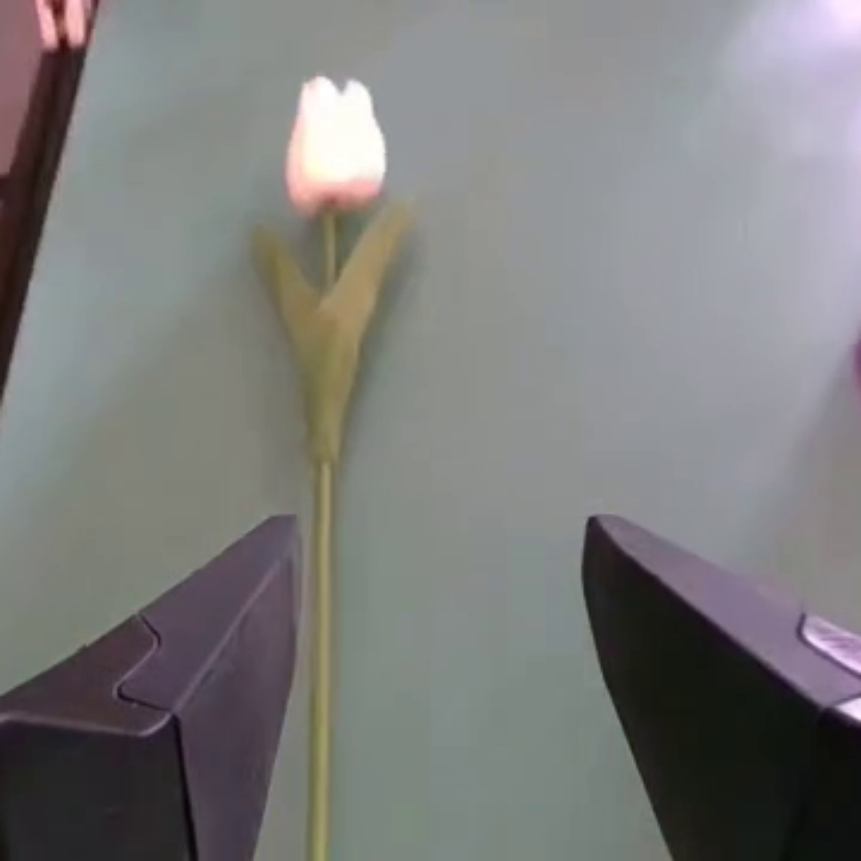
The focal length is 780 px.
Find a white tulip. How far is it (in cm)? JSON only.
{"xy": [336, 154], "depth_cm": 25.0}
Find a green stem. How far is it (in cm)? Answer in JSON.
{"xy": [321, 752], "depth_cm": 19.8}
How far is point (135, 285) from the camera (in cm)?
27.3
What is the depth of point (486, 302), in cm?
25.5
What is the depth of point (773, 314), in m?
0.243
